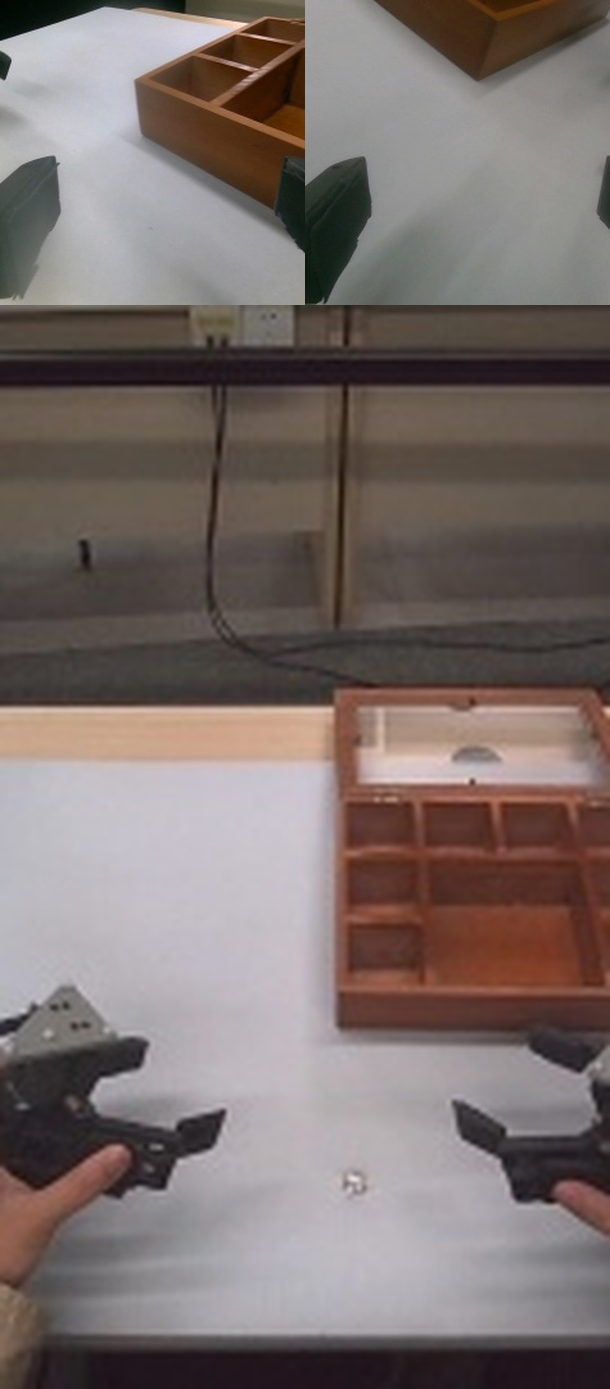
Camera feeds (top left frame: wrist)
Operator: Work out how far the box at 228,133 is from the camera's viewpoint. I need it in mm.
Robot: about 165 mm
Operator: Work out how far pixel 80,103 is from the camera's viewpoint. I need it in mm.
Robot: about 286 mm
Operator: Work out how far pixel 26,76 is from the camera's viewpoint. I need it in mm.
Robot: about 349 mm
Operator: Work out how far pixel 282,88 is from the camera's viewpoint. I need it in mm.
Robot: about 232 mm
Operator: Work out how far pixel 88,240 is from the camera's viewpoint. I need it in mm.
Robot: about 161 mm
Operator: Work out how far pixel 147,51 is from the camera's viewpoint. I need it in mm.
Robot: about 384 mm
